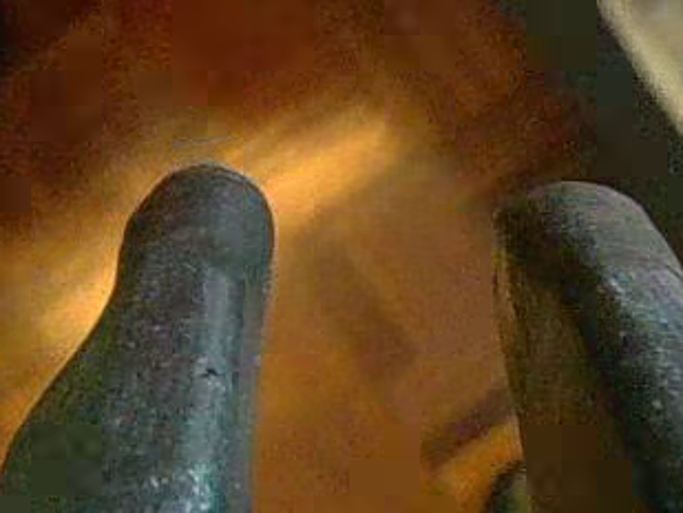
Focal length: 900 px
[request] i need the depth for the point at (224,306)
Reply in plain English.
[reply] Its depth is about 8 centimeters.
[request] Could you work out the distance between the point at (45,319) and the wooden floor at pixel (334,87)? Reply in plain English.
[reply] Straight line: 28 centimeters.
[request] Is the wooden floor at pixel (334,87) at a shallower depth than the point at (235,255)? Answer yes or no.
[reply] no
[request] The point at (160,246) or the point at (427,202), farther from camera? Reply in plain English.
[reply] The point at (427,202) is deeper.
[request] Tell me the distance from the viewpoint to the point at (45,319). Reply in plain English.
[reply] 68 centimeters or so.
[request] Is the camera closer to the point at (582,255) than to the point at (348,370)? Answer yes or no.
[reply] yes
